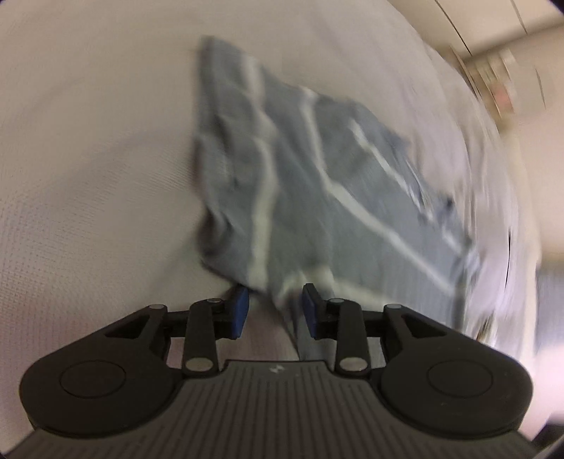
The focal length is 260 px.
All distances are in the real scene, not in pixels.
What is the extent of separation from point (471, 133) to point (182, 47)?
769 millimetres

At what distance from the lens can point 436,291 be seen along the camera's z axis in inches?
12.59

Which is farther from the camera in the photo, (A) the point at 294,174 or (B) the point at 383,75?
(B) the point at 383,75

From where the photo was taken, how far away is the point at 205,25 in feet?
0.51

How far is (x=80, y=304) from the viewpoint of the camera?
91mm

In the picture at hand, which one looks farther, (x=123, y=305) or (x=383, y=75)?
(x=383, y=75)

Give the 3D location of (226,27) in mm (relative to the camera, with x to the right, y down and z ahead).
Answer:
(-45, -166, 167)

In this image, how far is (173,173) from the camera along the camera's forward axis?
131 millimetres

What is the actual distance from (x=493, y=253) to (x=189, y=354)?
703 millimetres

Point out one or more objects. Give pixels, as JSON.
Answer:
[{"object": "wall", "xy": [539, 144]}]

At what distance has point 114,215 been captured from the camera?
0.11m

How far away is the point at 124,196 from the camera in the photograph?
11.3 cm

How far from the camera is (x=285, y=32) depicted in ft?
0.69

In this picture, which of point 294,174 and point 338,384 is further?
point 294,174

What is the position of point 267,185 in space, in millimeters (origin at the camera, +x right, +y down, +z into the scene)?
(-8, -27, 163)

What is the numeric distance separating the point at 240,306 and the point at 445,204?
408 millimetres

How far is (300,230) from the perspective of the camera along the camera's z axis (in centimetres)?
17.6
